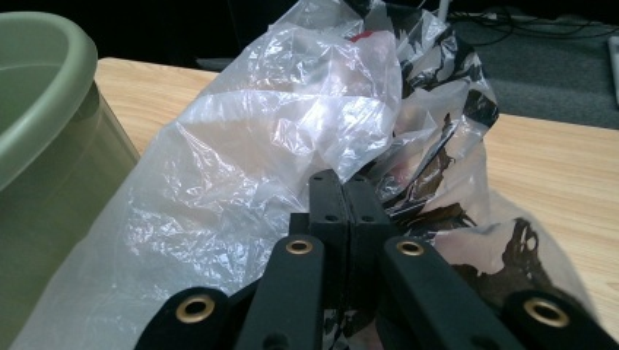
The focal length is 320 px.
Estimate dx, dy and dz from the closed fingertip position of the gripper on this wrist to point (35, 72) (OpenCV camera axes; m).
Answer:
(-0.196, -0.077, 0.104)

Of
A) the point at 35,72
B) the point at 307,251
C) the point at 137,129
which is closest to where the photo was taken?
the point at 307,251

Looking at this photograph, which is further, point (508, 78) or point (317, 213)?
point (508, 78)

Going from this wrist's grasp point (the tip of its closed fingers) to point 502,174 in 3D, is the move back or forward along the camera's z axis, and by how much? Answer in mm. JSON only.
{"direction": "forward", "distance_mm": 187}

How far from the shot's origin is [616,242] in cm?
24.6

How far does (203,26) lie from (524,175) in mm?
1523

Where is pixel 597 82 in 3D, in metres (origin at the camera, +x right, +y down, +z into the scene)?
(1.170, -0.375, 1.278)

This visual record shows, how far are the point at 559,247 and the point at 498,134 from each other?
129mm

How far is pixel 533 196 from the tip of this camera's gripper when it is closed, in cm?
25.5

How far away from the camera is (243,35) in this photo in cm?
153.1

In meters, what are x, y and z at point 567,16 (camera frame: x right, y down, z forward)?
(1.256, -0.770, 1.535)

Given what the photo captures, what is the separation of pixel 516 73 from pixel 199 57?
1472 mm

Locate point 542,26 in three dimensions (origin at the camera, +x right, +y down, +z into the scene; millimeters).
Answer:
(1173, -744, 1584)

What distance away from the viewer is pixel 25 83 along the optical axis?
222mm

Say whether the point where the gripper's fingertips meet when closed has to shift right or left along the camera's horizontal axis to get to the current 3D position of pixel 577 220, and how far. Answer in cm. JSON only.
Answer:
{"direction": "right", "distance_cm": 21.3}

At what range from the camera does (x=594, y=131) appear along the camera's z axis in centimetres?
31.7

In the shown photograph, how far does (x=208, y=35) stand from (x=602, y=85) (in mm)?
1698

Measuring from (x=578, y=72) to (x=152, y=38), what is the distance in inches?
71.45

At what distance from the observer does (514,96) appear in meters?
1.289

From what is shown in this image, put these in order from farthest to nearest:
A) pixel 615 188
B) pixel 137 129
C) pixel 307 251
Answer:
1. pixel 137 129
2. pixel 615 188
3. pixel 307 251

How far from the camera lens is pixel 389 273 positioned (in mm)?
68

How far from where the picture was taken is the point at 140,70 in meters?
0.527

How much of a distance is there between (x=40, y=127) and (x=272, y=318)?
12.7cm

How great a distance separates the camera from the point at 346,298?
83 mm

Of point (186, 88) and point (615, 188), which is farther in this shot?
point (186, 88)

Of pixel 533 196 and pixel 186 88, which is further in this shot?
pixel 186 88

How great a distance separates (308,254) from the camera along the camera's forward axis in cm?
6.9
